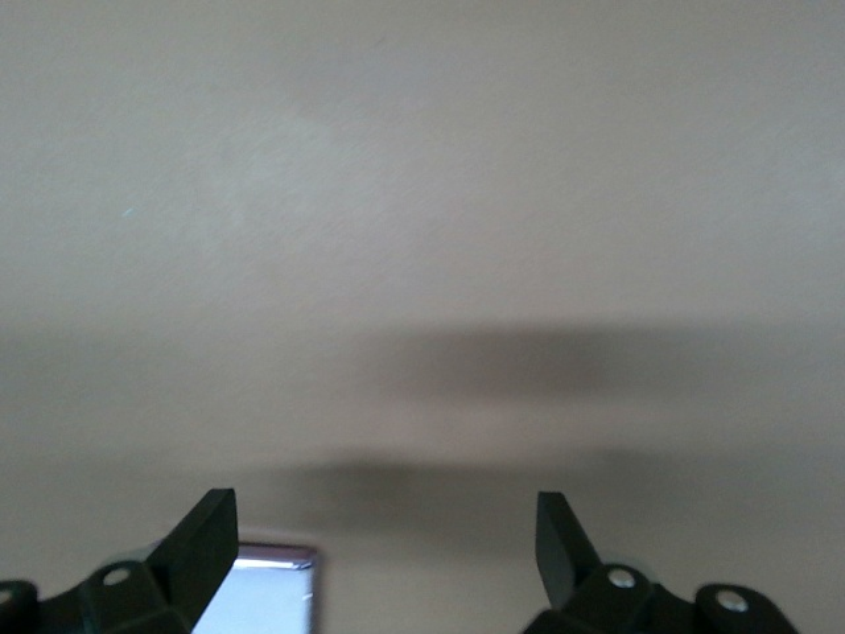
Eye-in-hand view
Q1. Which way should I jog the tool to line it up with the phone, left or right?
A1. left

Q2. find the forward offset of the phone from the fingertips along the gripper's pointing direction
Answer in cm.
A2. approximately 5.1 centimeters

Q3. In the robot's wrist image, does the tool tip move up or down to aim at the phone?
A3. down

